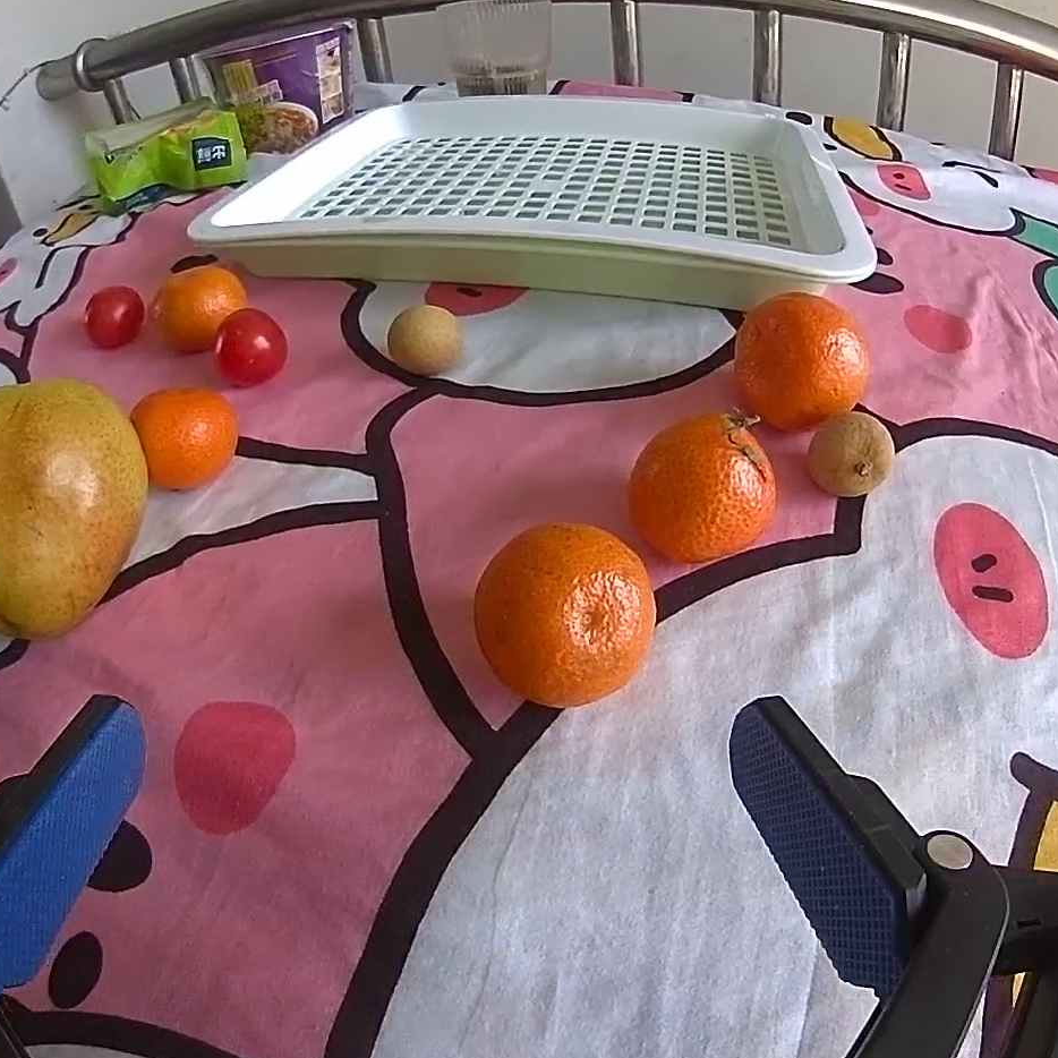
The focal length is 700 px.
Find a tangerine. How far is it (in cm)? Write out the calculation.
Pixel: (566, 609)
Opposite edges: (564, 523), (564, 706)
Size in pixels = 706 - 523 = 183 px
Real size ≈ 3.8 cm
Distance from the camera = focal length × real size / size in pixels = 700 × 3.8 / 183 = 14.5 cm
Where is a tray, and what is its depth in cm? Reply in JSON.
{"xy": [655, 199], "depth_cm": 32.8}
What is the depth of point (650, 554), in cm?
17.9
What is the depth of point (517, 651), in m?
0.136
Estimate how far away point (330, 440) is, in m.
0.232
